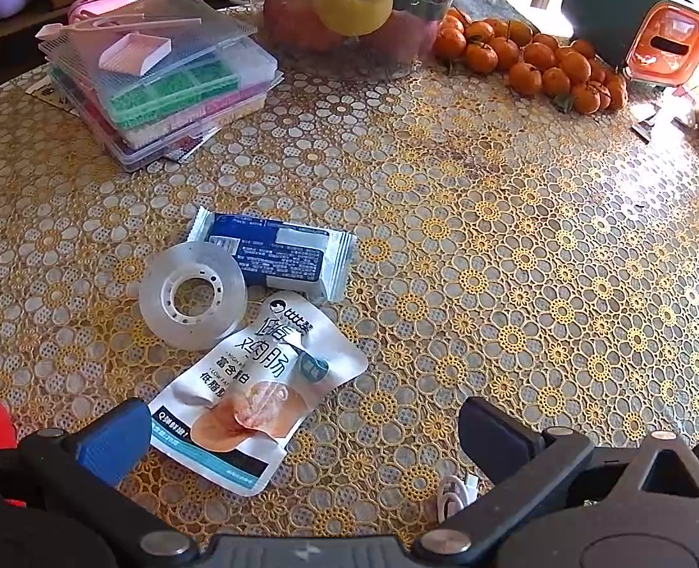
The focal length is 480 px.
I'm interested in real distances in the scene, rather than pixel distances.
Q1. What's the as-the-crow-flies distance from the point at x=107, y=209 to the point at x=676, y=177?
A1. 54.5 centimetres

Q2. What's the as-the-crow-flies distance from the point at x=533, y=238 to the point at x=293, y=205?
A2. 17.5 centimetres

Q3. What's the as-the-crow-flies distance from the point at x=320, y=208 to the point at x=117, y=68?
A3. 18.2 centimetres

